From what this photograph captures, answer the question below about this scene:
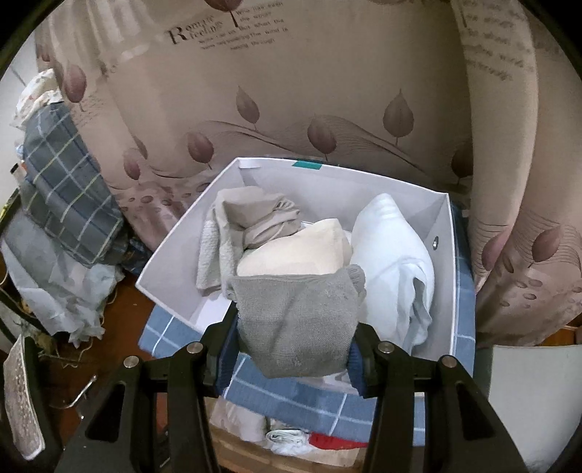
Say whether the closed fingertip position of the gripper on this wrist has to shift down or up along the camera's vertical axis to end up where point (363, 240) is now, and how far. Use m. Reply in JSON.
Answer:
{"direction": "up", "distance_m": 0.043}

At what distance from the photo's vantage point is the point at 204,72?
31.1 centimetres

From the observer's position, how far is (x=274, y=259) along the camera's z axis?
25.1cm

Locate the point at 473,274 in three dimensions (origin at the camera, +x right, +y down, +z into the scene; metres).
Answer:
(0.276, 0.041, 0.252)

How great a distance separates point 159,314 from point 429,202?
396 millimetres

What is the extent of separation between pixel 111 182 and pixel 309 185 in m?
0.649

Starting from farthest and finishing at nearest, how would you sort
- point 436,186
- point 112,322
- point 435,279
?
point 112,322 → point 436,186 → point 435,279

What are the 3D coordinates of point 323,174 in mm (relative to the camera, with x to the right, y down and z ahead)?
(42, -91, 269)

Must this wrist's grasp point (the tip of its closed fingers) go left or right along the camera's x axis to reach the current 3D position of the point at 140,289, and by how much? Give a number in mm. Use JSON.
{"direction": "left", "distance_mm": 150}

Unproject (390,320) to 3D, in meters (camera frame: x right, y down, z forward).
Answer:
(0.080, 0.058, 0.159)

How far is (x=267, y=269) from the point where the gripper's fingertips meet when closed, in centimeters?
12.0

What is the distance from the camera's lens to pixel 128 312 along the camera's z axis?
2.674 feet

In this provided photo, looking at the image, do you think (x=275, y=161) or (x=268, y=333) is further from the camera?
(x=275, y=161)

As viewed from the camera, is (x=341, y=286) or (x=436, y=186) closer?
(x=341, y=286)

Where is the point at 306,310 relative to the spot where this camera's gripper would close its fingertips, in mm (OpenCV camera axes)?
(6, -8, -31)

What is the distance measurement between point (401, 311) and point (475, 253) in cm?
19.3

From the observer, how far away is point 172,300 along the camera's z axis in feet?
0.777

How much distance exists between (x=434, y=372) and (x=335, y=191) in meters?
0.249

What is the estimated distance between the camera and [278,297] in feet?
0.338

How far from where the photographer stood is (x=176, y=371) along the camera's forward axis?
0.201ft

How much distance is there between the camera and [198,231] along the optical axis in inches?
10.32

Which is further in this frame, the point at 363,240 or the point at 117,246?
the point at 117,246

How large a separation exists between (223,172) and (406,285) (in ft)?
0.838

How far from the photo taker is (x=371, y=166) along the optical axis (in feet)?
1.320

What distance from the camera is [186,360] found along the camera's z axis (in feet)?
0.223

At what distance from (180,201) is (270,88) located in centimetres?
38.1

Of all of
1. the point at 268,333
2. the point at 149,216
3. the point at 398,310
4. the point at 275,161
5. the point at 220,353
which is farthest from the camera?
the point at 149,216
